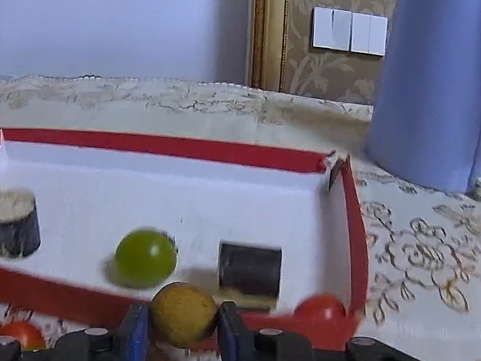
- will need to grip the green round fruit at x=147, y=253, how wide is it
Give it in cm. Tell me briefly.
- Measured across, the green round fruit at x=147, y=253 comes to 3.5 cm.
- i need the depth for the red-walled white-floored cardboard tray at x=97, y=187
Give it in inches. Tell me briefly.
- The camera sees the red-walled white-floored cardboard tray at x=97, y=187 at a depth of 13.5 in.
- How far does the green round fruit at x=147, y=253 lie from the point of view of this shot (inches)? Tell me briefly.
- The green round fruit at x=147, y=253 lies at roughly 9.0 in from the camera.
